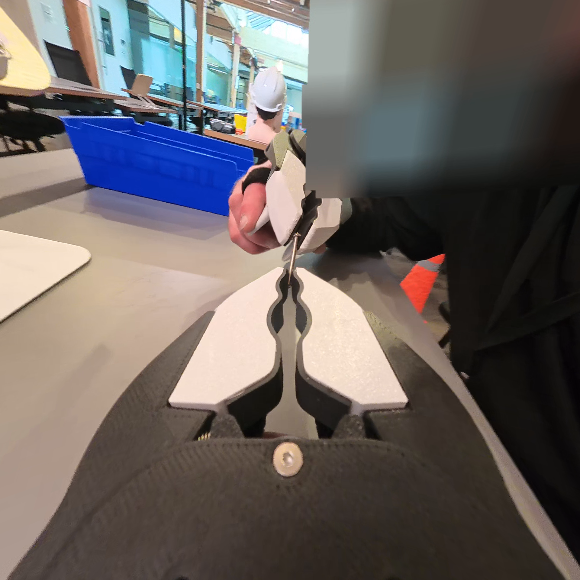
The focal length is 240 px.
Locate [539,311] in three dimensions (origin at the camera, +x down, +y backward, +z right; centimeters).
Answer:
(1.8, -20.1, 20.6)

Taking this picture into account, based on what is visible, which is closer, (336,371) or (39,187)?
(336,371)

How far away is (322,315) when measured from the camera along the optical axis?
0.303ft

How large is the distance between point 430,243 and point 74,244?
51.5 centimetres

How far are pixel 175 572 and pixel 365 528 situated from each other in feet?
0.099

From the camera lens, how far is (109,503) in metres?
0.043

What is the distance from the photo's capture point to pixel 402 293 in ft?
1.287

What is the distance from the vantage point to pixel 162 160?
41.6 centimetres

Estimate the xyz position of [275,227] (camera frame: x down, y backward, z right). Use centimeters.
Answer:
(-4.1, -15.8, -0.9)

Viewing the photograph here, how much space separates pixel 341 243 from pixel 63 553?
17.08 inches

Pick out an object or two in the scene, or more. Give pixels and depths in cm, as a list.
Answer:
- blue plastic bin [157, 157]: 41.2 cm
- thin metal screw [293, 257]: 14.8 cm
- grey table [125, 282]: 26.7 cm
- white mat [31, 266]: 24.8 cm
- orange cone [422, 282]: 145.8 cm

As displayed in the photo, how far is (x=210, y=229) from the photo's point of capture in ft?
1.377

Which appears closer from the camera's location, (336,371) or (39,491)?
(336,371)

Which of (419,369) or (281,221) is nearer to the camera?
(419,369)

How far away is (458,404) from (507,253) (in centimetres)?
25.8

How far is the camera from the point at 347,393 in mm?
65

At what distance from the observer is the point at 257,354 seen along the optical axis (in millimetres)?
76

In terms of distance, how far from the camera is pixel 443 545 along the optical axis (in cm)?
3.9
